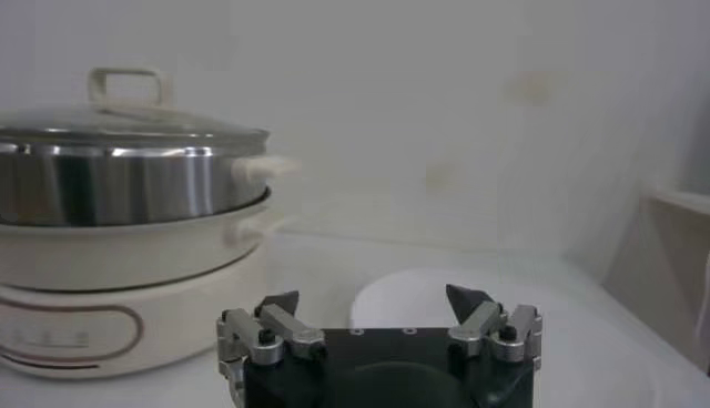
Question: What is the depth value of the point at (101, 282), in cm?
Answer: 29.4 centimeters

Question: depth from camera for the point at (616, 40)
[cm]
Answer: 62.5 centimeters

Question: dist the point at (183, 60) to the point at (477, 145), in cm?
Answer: 60.5 centimeters

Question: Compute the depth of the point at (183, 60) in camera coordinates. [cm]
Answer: 72.9 centimeters

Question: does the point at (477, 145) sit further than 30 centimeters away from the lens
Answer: Yes

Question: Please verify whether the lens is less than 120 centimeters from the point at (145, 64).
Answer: Yes

